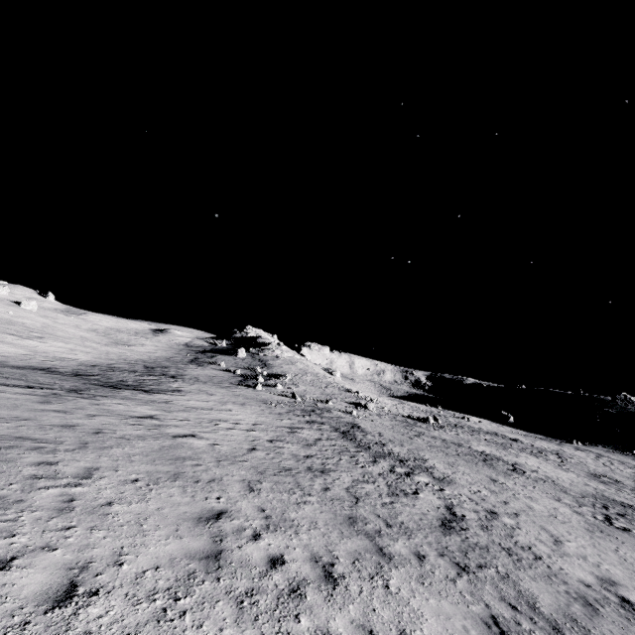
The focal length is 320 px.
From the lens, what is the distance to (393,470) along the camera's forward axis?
1733cm

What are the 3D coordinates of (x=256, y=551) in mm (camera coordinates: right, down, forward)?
(-1174, 4496, 6109)

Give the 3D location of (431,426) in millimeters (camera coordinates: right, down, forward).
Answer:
(18897, 18072, 52812)

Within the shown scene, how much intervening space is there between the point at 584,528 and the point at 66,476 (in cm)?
2060

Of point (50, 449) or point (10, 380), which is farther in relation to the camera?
point (10, 380)

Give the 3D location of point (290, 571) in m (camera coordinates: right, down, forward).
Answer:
(-0.49, 4.58, 5.72)

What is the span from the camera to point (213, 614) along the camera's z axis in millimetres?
4238

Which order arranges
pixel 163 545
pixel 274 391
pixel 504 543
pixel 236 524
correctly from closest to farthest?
pixel 163 545 → pixel 236 524 → pixel 504 543 → pixel 274 391

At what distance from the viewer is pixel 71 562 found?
442 centimetres

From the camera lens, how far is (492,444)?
45.6m

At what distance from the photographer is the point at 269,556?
6059 millimetres

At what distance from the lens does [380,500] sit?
1173 cm

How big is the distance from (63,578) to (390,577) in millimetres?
5677

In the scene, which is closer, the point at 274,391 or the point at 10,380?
the point at 10,380

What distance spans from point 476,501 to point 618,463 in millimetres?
57104

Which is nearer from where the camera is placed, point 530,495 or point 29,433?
point 29,433

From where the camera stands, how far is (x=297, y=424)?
26.3 meters

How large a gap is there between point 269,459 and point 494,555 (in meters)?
8.35

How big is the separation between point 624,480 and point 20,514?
183ft

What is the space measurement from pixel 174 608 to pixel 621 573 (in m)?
14.0

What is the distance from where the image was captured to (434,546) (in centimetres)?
884

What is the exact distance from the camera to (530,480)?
947 inches

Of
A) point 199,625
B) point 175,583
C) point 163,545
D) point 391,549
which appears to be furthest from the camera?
point 391,549
